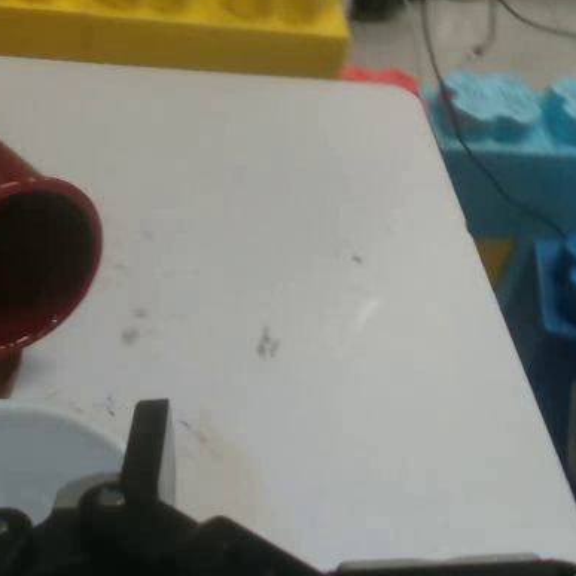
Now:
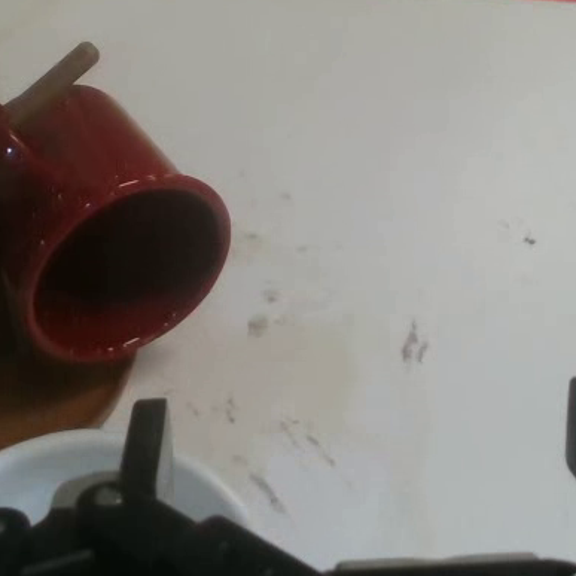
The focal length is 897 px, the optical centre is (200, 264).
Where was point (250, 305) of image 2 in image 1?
[123, 321]
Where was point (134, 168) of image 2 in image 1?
[16, 172]
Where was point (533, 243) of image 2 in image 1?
[360, 262]
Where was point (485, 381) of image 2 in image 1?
[328, 369]
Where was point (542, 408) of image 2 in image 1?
[376, 386]
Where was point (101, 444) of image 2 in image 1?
out of view
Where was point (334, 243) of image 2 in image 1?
[193, 268]
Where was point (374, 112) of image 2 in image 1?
[220, 166]
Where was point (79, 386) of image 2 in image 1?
out of view
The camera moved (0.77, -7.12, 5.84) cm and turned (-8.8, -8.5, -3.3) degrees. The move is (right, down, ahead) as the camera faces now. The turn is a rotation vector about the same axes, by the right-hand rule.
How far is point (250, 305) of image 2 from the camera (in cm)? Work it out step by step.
Same point in image 1: (123, 321)
Lens distortion: small
Without the rotation = (123, 321) rotated by (8.8, 8.5, 3.3) degrees = (257, 182)
Shift in y = 182 - 305 = -123 px
Pixels from centre = 182 - 264 = -82 px
Depth = (focal length * move down - pixels from centre * move ahead) / shift = (897 * (-7.12) - (-82) * 5.84) / (-123) = (-6386.64 - (-478.88)) / (-123) = -5907.76 / (-123) = 48.0 cm
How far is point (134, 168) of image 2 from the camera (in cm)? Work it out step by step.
Same point in image 1: (16, 172)
Lens distortion: small
Without the rotation = (16, 172) rotated by (8.8, 8.5, 3.3) degrees = (158, 26)
Shift in y = 26 - 168 = -142 px
Pixels from centre = 26 - 264 = -238 px
Depth = (focal length * move down - pixels from centre * move ahead) / shift = (897 * (-7.12) - (-238) * 5.84) / (-142) = (-6386.64 - (-1389.92)) / (-142) = -4996.72 / (-142) = 35.2 cm
